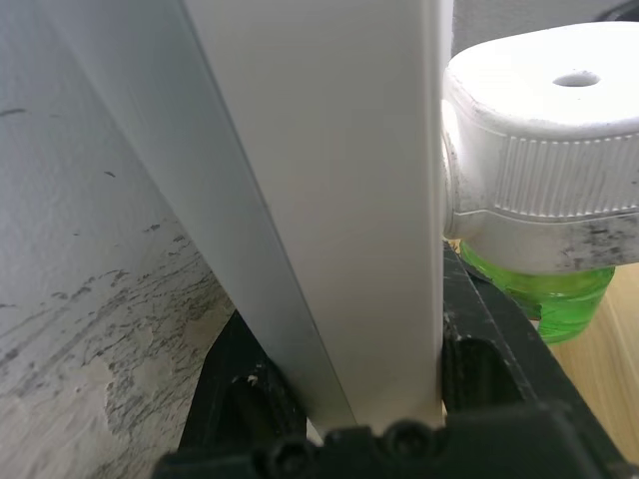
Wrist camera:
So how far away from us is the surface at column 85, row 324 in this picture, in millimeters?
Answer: Approximately 74 mm
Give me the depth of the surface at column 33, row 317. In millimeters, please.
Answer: Approximately 67 mm
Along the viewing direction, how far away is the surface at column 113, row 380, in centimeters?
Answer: Approximately 8.2 cm
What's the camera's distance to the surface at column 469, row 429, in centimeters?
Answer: Approximately 5.7 cm
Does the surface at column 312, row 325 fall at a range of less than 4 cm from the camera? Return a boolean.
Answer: False
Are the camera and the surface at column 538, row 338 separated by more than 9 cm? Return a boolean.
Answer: False
